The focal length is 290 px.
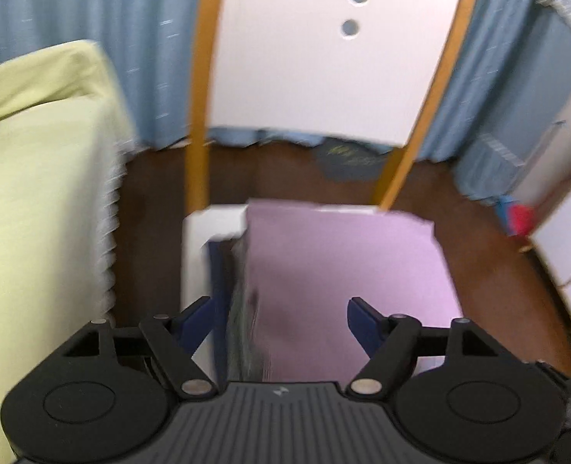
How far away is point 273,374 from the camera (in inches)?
7.06

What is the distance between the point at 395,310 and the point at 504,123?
1.616 metres

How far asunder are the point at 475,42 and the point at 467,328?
5.392 ft

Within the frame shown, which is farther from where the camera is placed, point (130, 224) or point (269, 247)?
point (130, 224)

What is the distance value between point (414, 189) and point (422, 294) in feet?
4.085

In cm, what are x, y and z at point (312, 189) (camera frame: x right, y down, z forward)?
(11.4, -17.8, 118.5)

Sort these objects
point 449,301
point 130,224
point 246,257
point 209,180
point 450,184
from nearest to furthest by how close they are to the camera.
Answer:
1. point 246,257
2. point 449,301
3. point 130,224
4. point 209,180
5. point 450,184

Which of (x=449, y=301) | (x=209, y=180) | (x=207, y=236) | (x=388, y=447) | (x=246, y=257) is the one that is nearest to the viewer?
(x=388, y=447)

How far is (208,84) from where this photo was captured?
0.316m

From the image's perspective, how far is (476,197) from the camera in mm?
1522

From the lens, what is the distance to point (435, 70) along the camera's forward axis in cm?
35.5

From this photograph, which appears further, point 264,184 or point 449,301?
point 264,184

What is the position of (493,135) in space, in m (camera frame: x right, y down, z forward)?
(1.213, -0.567, 1.288)

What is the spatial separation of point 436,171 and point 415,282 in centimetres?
156.1

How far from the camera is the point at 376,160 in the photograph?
1450 millimetres

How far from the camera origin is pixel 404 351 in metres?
0.074

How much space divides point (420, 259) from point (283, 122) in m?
0.261

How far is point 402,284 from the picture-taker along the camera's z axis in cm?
28.4

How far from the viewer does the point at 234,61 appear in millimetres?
308

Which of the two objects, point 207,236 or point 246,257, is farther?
point 207,236

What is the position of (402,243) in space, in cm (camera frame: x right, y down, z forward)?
(13.8, 1.3, 31.9)

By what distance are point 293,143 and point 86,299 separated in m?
1.169

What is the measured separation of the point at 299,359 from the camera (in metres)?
0.195
